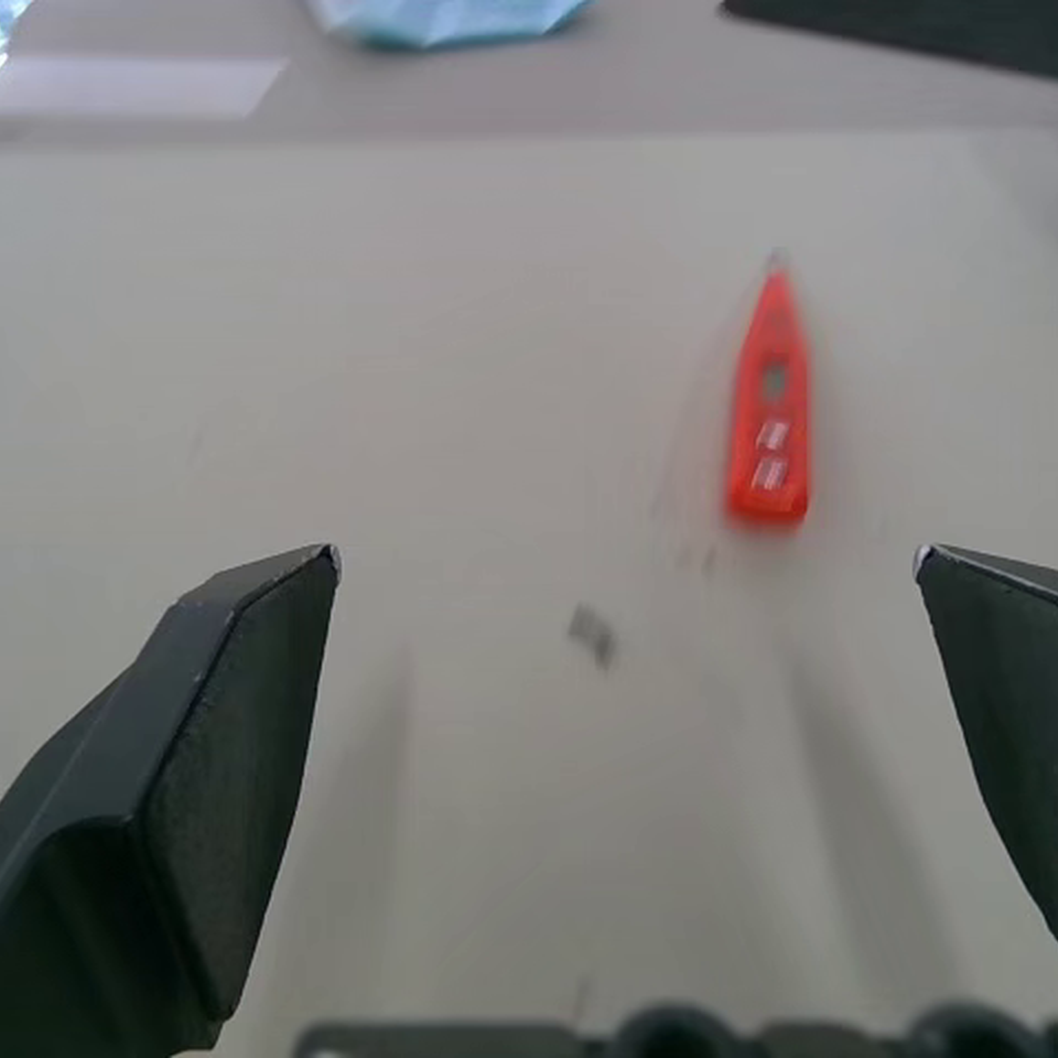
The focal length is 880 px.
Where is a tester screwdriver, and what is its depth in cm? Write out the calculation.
Location: (765, 408)
Edge pixels: (732, 392), (810, 392)
Size in the image = 810 - 732 = 78 px
True size ≈ 1.8 cm
Depth = focal length · true size / size in the image = 880 · 1.8 / 78 = 20.3 cm
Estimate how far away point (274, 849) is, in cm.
8.0
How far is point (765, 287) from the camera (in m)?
0.245
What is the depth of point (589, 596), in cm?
17.6
